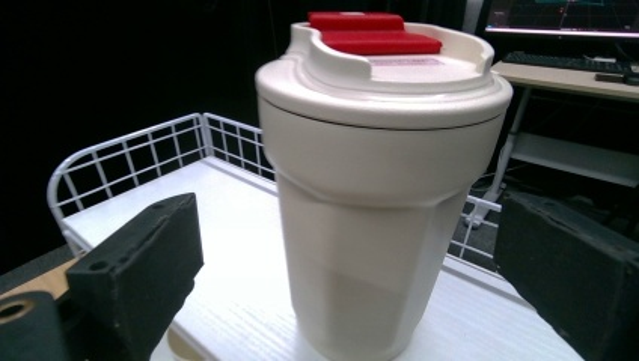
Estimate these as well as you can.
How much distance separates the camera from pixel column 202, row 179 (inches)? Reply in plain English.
Looking through the camera, pixel column 202, row 179 is about 12.6 in away.

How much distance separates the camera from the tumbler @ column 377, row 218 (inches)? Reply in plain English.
Looking through the camera, the tumbler @ column 377, row 218 is about 4.2 in away.

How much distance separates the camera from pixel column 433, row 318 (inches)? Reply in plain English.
Looking through the camera, pixel column 433, row 318 is about 7.5 in away.

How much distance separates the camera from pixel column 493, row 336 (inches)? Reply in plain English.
Looking through the camera, pixel column 493, row 336 is about 7.1 in away.

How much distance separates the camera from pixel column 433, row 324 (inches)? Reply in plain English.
Looking through the camera, pixel column 433, row 324 is about 7.3 in away.

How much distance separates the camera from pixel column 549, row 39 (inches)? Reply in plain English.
Looking through the camera, pixel column 549, row 39 is about 58.4 in away.

